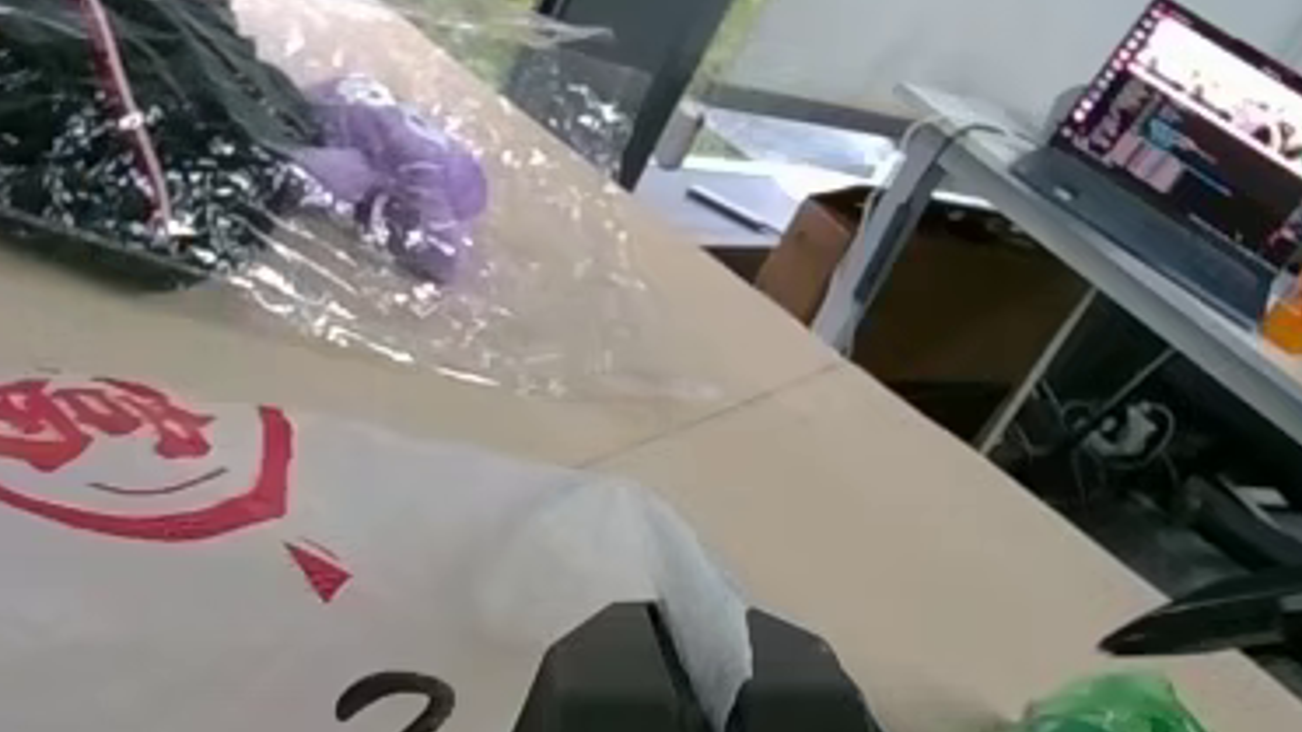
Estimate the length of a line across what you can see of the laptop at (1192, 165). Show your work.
Physical span ≈ 23.1 cm
Opposite edges: (1135, 251), (1264, 58)
Apparent span = √((1264 - 1135)² + (251 - 58)²) = 232 px
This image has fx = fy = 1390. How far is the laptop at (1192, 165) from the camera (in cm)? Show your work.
Depth = focal length · physical span / apparent span = 1390 · 23.1 / 232 = 138.4 cm
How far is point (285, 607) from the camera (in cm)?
12.1
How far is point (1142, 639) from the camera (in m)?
0.42
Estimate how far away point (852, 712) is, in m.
0.08
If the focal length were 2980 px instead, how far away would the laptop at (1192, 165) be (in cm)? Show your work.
Depth = focal length · physical span / apparent span = 2980 · 23.1 / 232 = 296.7 cm
